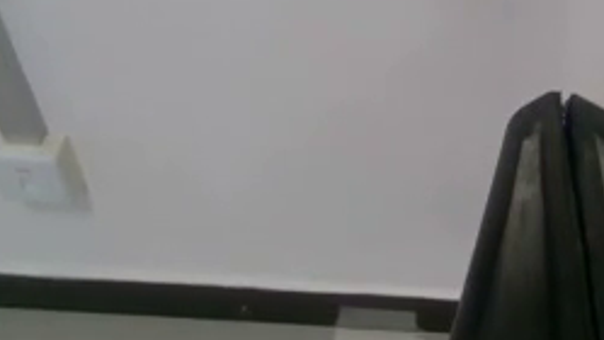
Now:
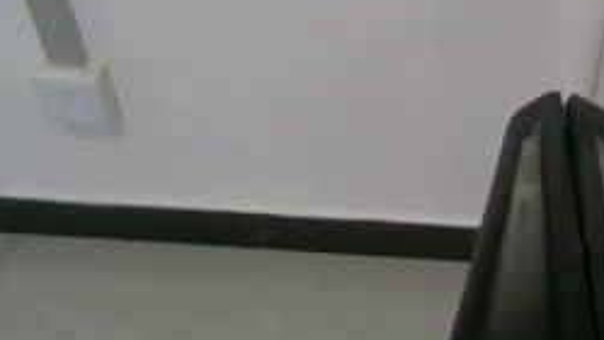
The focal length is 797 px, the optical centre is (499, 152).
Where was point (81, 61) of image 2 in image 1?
[39, 136]
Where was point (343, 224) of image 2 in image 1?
[331, 300]
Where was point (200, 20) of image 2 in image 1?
[168, 93]
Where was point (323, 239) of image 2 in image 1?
[310, 314]
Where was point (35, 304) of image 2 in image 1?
out of view
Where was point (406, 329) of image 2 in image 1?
out of view
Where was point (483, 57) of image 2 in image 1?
[484, 132]
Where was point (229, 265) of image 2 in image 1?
out of view
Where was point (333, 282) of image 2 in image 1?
out of view
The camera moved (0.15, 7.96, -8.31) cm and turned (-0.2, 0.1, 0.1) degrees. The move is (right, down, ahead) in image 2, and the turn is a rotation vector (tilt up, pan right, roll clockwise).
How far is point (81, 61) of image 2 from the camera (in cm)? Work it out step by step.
In image 1: (39, 136)
Lens distortion: small
With the camera's turn undone = (39, 136) rotated by (0.2, -0.1, -0.1) degrees = (37, 134)
Disparity in y = 134 − 61 = 73 px
Pixels from centre = 134 − 152 = -18 px
Depth = (focal length × move down − pixels from centre × move ahead) ÷ disparity = (797 × 7.96 − (-18) × (-8.31)) ÷ 73 = (6344.12 − 149.58) ÷ 73 = 6194.54 ÷ 73 = 84.9 cm
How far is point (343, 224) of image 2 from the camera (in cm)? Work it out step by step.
In image 1: (331, 300)
Lens distortion: small
With the camera's turn undone = (331, 300) rotated by (0.2, -0.1, -0.1) degrees = (330, 297)
Disparity in y = 297 − 224 = 73 px
Pixels from centre = 297 − 152 = 145 px
Depth = (focal length × move down − pixels from centre × move ahead) ÷ disparity = (797 × 7.96 − 145 × (-8.31)) ÷ 73 = (6344.12 − (-1204.95)) ÷ 73 = 7549.07 ÷ 73 = 103.4 cm
